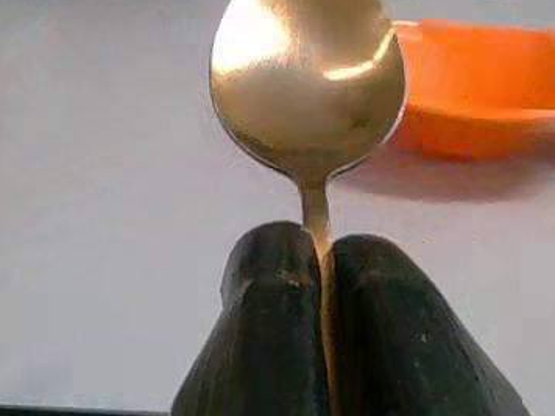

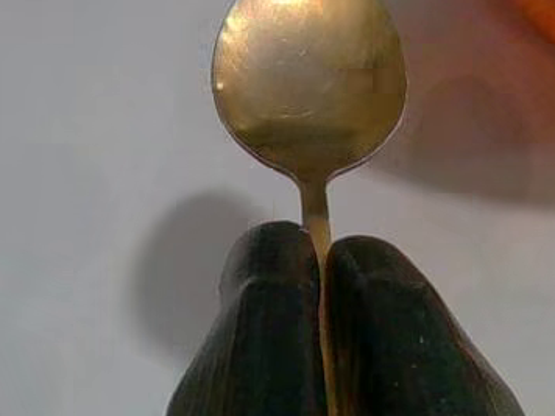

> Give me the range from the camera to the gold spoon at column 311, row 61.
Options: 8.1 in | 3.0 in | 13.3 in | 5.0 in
5.0 in
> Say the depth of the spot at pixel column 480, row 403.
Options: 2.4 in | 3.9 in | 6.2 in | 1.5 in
2.4 in
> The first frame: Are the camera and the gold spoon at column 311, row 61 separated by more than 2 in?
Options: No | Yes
Yes
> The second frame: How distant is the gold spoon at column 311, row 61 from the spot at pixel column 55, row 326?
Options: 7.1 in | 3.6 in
3.6 in
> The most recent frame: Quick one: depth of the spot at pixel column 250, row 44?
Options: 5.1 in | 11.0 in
5.1 in
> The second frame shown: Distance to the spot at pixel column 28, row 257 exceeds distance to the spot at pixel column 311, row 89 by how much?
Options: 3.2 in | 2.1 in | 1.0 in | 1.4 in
2.1 in
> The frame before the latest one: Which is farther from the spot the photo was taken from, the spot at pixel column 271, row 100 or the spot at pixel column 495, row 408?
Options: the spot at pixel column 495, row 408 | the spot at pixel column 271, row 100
the spot at pixel column 271, row 100
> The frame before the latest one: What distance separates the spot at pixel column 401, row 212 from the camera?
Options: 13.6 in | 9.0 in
13.6 in
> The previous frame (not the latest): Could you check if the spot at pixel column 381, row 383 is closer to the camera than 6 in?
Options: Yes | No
Yes
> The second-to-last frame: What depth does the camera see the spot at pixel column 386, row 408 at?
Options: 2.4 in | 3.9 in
2.4 in
